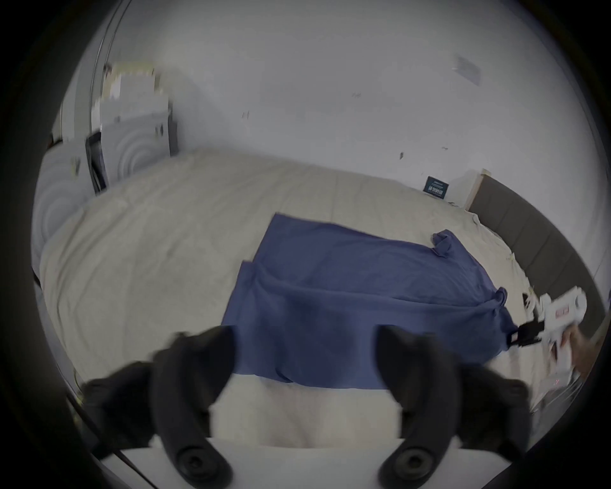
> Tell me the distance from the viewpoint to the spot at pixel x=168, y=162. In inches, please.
29.1
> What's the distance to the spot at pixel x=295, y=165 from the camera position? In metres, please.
0.856
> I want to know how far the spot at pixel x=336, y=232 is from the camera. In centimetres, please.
41.0
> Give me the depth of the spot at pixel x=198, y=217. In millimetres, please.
379
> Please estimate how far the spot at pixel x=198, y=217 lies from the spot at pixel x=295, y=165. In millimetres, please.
618
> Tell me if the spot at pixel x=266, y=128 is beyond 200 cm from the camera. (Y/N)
N
